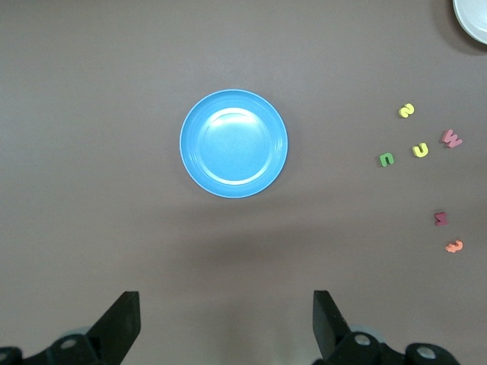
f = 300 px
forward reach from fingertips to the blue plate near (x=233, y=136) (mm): 400
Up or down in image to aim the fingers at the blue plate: up
